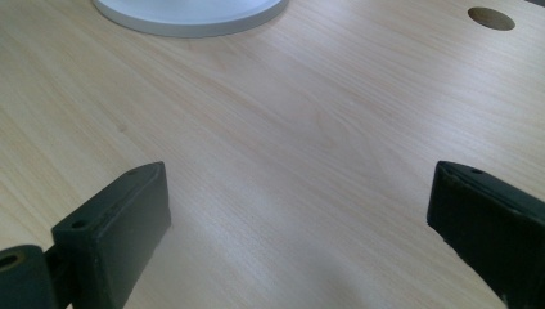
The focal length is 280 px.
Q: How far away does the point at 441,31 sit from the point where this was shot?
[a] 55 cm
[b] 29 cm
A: b
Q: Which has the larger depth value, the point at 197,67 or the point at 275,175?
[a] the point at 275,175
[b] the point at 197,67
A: b
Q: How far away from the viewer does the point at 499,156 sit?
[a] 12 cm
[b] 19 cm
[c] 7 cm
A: b
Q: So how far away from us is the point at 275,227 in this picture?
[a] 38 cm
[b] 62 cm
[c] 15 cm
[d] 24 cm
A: c
